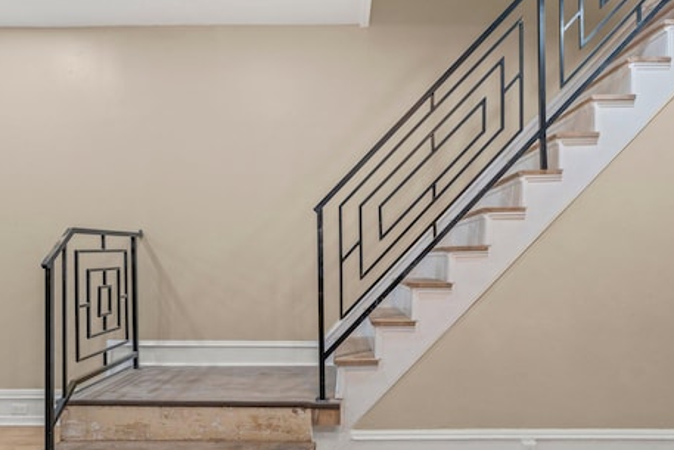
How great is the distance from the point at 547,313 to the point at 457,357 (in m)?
0.54

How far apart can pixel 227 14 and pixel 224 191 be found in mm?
1196

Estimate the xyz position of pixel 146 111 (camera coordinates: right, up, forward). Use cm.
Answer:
(-136, 80, 342)

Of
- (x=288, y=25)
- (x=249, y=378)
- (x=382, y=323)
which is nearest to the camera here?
(x=382, y=323)

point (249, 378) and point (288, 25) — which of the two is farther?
point (288, 25)

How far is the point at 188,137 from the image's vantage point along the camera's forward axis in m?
3.40

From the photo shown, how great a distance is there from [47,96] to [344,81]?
2134 millimetres

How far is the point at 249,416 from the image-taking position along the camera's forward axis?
2.38 m

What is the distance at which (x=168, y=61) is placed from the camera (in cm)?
344

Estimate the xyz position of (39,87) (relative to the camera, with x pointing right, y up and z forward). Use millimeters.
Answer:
(-2136, 976, 3469)

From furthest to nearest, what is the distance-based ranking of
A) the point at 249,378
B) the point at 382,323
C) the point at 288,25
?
the point at 288,25 → the point at 249,378 → the point at 382,323

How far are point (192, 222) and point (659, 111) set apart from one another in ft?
9.70

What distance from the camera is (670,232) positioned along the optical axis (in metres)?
2.44

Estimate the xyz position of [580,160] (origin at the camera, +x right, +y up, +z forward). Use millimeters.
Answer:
(1296, 342, 2456)

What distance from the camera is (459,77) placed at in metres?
3.30

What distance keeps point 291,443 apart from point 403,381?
2.18 ft

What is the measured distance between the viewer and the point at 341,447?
7.84ft

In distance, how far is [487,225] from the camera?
2.44m

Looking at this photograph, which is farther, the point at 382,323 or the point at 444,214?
the point at 444,214

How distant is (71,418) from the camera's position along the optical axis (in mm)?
2412

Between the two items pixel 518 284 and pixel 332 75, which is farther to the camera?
pixel 332 75

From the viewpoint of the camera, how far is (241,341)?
328 cm

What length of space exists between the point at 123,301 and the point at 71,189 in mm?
889
